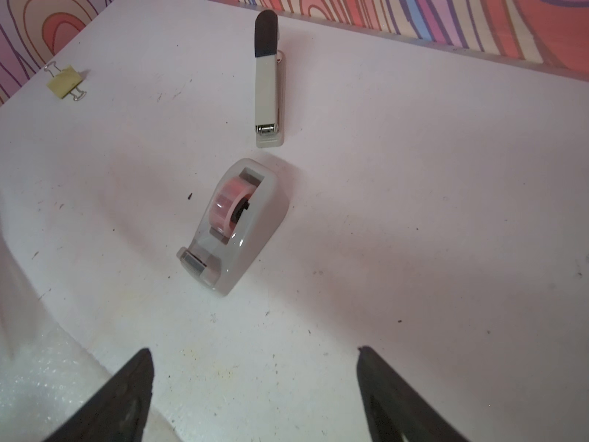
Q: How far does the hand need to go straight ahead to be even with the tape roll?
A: 0.135 m
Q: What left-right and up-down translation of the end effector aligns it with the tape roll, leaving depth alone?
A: left: 0.024 m, up: 0.010 m
